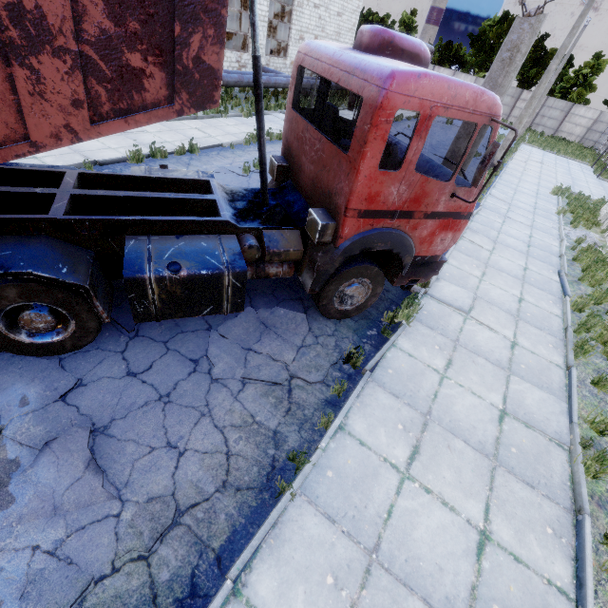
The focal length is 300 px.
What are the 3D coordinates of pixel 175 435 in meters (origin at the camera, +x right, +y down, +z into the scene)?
(-1.54, 1.58, 3.64)

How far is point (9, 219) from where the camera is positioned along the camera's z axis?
11.0ft

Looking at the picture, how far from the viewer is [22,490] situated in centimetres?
292

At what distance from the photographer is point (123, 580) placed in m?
2.68

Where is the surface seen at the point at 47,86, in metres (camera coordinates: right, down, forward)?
(-1.82, -1.54, 2.16)

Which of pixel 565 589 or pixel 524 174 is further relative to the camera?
pixel 524 174

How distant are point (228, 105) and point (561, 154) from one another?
99.0 ft

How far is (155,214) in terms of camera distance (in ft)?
14.6

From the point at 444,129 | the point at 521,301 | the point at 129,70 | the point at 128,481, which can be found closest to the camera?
the point at 129,70

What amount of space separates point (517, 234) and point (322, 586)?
477 inches

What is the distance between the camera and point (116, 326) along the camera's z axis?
15.1ft

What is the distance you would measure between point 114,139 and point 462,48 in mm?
51468

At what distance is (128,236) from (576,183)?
26.4 meters

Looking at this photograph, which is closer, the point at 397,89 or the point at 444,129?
the point at 397,89

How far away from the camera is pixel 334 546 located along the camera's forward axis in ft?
10.4

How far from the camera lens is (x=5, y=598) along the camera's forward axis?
2.45 meters

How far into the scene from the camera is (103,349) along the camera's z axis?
14.1ft

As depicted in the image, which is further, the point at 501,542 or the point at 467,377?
the point at 467,377

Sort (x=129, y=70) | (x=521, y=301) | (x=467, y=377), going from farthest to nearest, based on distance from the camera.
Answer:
(x=521, y=301), (x=467, y=377), (x=129, y=70)

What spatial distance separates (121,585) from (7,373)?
283cm

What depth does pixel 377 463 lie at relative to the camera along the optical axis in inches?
153

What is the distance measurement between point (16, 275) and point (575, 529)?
7043mm

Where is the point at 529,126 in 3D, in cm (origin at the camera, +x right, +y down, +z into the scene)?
(2832, -2224, 3816)
